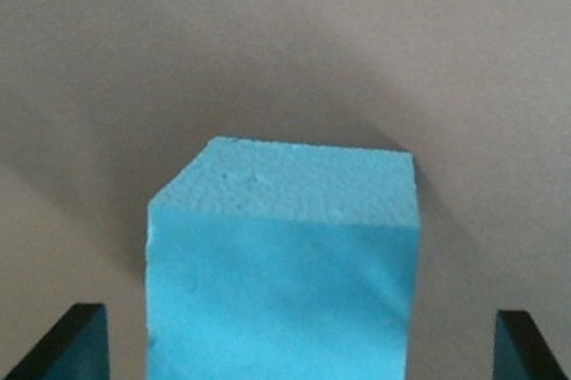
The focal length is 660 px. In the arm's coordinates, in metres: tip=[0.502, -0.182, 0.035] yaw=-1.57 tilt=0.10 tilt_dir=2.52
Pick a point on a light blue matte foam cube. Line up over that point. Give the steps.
Light blue matte foam cube: at (282, 248)
Where the gripper would land: (302, 344)
Gap right in the picture ≈ -0.001 m
Gap up in the picture ≈ 0.034 m
Picture right, in the arm's axes = (cos(yaw), sin(yaw)) = (cos(-1.57), sin(-1.57)) = (0.001, -1.000)
Picture up, in the arm's axes = (-sin(yaw), cos(yaw)) = (1.000, 0.001)
Move = gap right × picture right + gap up × picture up = -0.001 × (0.001, -1.000) + 0.034 × (1.000, 0.001) = (0.034, 0.001) m
New position = tip + move = (0.502, -0.182) + (0.034, 0.001) = (0.536, -0.181) m
Distance to move = √(0.034² + 0.001²) = 0.034 m
Lined up to begin with (within 0.02 m)? 0.034 ≥ 0.02, so no
